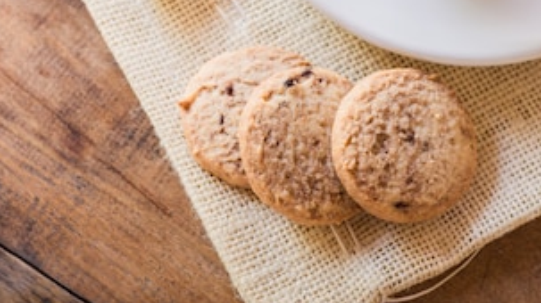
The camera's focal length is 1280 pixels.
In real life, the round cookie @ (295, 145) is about 5.1 cm long.
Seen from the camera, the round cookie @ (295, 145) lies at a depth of 41.9 cm.
